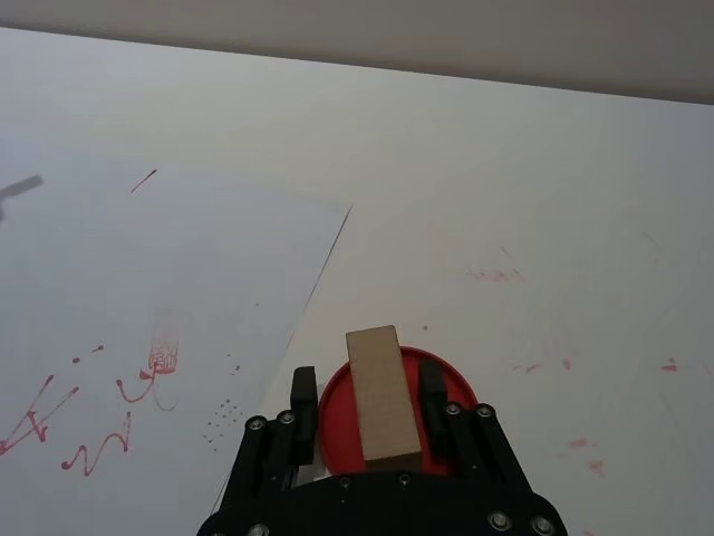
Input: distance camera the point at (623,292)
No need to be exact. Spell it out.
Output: Eight inches.
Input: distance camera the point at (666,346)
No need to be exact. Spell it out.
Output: Eight inches.
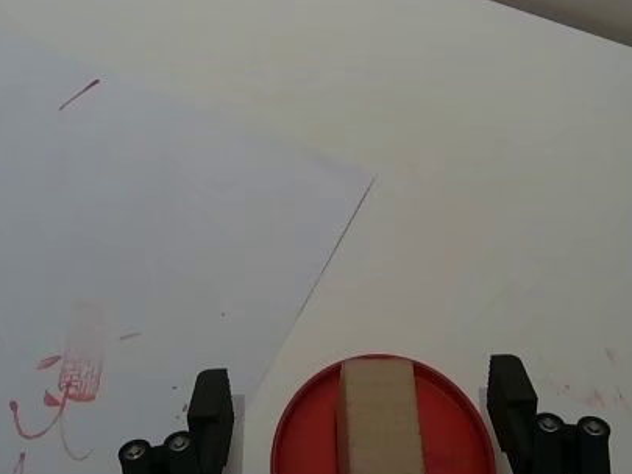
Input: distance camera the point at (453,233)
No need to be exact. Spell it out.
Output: Nine inches.
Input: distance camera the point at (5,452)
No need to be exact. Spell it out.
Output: Seven inches.
